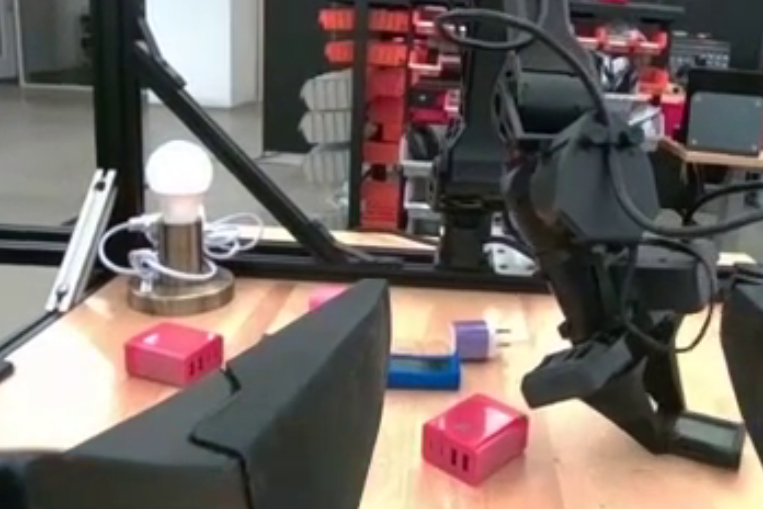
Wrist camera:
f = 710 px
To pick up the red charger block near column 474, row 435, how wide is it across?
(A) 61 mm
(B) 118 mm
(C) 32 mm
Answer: A
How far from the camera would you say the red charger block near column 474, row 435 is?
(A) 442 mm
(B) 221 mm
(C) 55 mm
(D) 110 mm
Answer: A
